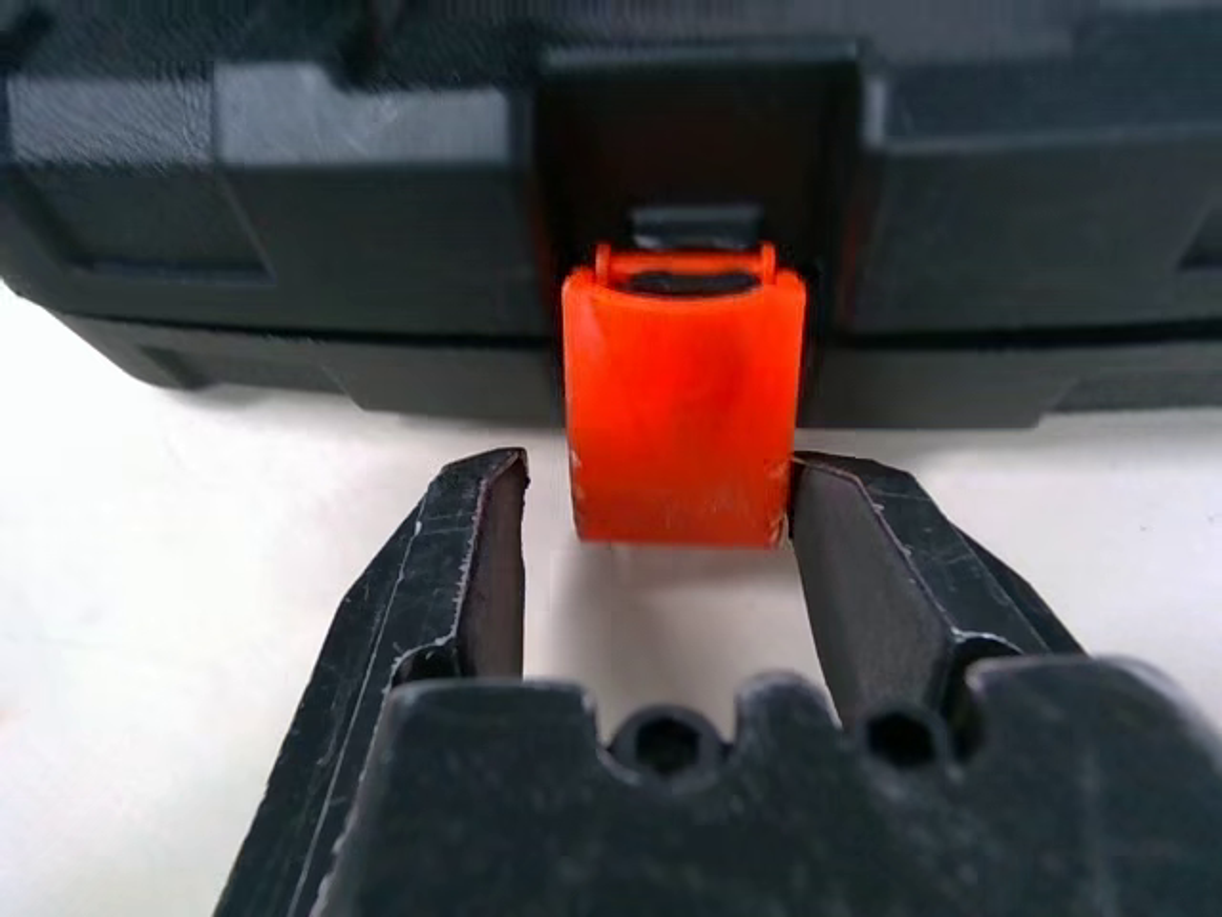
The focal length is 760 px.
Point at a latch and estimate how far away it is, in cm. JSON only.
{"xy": [684, 402], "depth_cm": 9.2}
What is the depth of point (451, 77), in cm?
7.9
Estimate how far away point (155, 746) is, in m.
0.114
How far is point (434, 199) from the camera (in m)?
0.083
